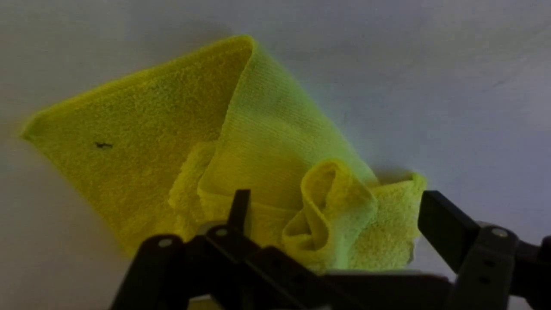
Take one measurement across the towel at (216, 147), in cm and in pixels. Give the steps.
Actual size ~ 22.2 cm
Edges: (21, 132), (360, 159)
Apparent size = sqrt((360 - 21)**2 + (159 - 132)**2) = 340 px
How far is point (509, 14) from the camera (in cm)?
16.7
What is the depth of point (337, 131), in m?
0.204
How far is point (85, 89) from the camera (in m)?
0.193
